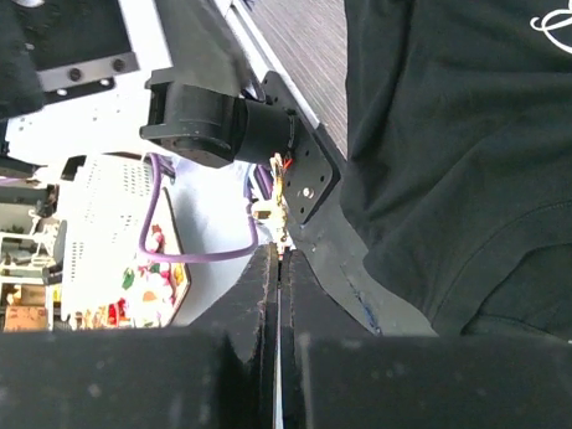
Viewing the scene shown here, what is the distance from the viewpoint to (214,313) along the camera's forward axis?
0.296 ft

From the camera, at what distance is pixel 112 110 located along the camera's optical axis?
456mm

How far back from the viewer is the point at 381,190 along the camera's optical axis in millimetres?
375

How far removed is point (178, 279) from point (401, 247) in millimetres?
431

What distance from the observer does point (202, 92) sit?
419mm

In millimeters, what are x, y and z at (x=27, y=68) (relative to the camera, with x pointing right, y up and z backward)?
(-107, 61, -200)

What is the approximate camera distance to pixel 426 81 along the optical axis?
0.348 meters

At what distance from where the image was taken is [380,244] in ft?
1.135

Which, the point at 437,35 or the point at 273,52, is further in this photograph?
the point at 273,52

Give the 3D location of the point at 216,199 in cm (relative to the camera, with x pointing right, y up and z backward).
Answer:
(-9.4, 2.1, -65.8)

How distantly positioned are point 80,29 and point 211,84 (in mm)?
80

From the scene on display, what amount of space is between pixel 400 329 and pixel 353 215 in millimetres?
97

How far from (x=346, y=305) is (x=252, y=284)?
0.023 metres

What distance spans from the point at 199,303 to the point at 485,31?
19.03 inches

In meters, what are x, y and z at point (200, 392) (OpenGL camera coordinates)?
(-0.007, -0.015, -0.043)

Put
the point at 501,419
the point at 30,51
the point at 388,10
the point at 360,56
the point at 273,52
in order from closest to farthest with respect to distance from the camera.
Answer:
1. the point at 501,419
2. the point at 30,51
3. the point at 388,10
4. the point at 360,56
5. the point at 273,52

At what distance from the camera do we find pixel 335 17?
0.475 meters

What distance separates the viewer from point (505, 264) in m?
0.284

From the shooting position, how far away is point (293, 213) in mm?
483

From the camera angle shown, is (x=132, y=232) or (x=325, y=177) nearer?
(x=325, y=177)

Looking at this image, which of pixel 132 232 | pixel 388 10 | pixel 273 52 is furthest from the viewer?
pixel 132 232

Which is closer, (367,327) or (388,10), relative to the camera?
(367,327)

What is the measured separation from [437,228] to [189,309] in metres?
0.444
